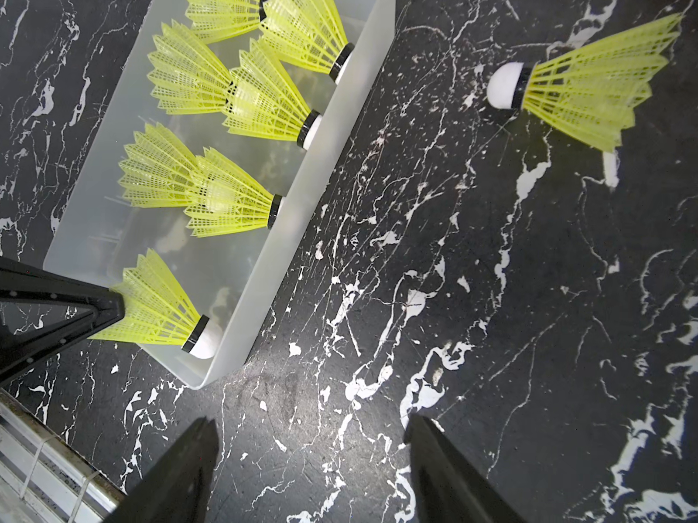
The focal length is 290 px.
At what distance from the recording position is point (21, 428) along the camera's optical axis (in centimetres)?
26.3

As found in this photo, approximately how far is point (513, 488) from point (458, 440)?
4.1 centimetres

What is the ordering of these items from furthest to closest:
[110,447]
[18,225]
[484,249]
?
[18,225]
[110,447]
[484,249]

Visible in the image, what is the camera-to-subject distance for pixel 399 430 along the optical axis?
0.711ft

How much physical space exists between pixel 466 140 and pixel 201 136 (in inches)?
8.79

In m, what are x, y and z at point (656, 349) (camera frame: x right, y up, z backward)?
(0.184, -0.050, -0.203)

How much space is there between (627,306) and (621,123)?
0.339 ft

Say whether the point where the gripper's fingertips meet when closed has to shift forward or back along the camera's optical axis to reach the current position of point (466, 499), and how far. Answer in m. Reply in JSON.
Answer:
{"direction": "back", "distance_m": 0.025}

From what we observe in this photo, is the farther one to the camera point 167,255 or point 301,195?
point 167,255

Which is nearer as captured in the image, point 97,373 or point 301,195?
point 301,195

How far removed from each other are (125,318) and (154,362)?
0.110m

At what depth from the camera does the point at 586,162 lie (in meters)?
0.216

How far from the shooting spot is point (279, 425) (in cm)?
22.8

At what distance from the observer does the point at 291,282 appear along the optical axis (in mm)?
236

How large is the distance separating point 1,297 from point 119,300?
4.9cm

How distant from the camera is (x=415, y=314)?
222mm

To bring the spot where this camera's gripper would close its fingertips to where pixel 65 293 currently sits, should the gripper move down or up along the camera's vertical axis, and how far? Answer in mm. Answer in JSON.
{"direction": "up", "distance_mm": 36}

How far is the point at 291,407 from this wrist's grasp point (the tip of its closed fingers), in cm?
15.0

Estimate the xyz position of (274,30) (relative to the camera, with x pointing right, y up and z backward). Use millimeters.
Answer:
(-53, 151, -202)

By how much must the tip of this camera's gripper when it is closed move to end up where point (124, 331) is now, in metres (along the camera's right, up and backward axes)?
(-0.127, 0.011, -0.070)

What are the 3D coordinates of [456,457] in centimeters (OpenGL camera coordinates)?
(2.7, -4.8, -8.0)

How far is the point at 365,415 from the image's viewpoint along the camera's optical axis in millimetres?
221

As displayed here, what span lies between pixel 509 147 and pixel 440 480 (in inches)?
8.26

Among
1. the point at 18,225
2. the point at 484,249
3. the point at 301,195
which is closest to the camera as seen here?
the point at 301,195

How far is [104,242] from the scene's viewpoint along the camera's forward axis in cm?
24.8

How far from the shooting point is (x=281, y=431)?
0.228 m

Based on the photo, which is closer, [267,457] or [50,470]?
[267,457]
